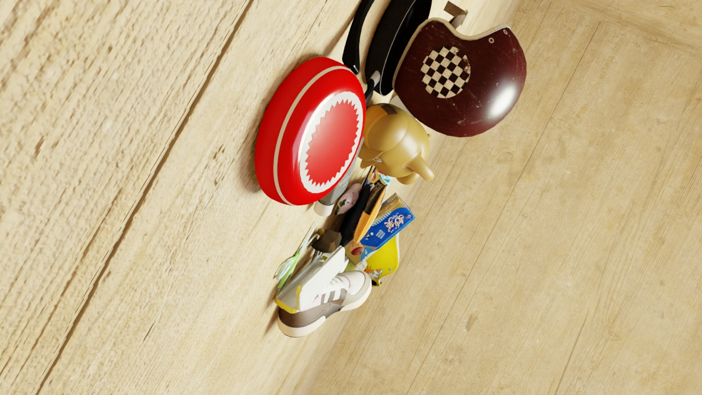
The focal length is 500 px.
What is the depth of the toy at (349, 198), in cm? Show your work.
Edges: (362, 184), (334, 214)
Actual size across the view ≈ 9.7 cm
Size in pixels = sqrt((362 - 334)^2 + (214 - 184)^2) = 41 px
Depth = focal length * actual size / size in pixels = 500 * 9.7 / 41 = 118.3 cm
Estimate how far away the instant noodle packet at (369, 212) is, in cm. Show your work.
Edges: (382, 181), (355, 245)
Actual size across the view ≈ 17.5 cm
Size in pixels = sqrt((382 - 355)^2 + (245 - 181)^2) = 69 px
Depth = focal length * actual size / size in pixels = 500 * 17.5 / 69 = 126.8 cm
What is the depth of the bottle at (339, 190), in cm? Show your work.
Edges: (358, 154), (313, 210)
Actual size across the view ≈ 13.8 cm
Size in pixels = sqrt((358 - 313)^2 + (210 - 154)^2) = 72 px
Depth = focal length * actual size / size in pixels = 500 * 13.8 / 72 = 95.8 cm
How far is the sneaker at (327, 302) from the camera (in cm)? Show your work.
Edges: (278, 328), (370, 278)
Actual size across the view ≈ 26.0 cm
Size in pixels = sqrt((370 - 278)^2 + (328 - 278)^2) = 105 px
Depth = focal length * actual size / size in pixels = 500 * 26.0 / 105 = 123.8 cm
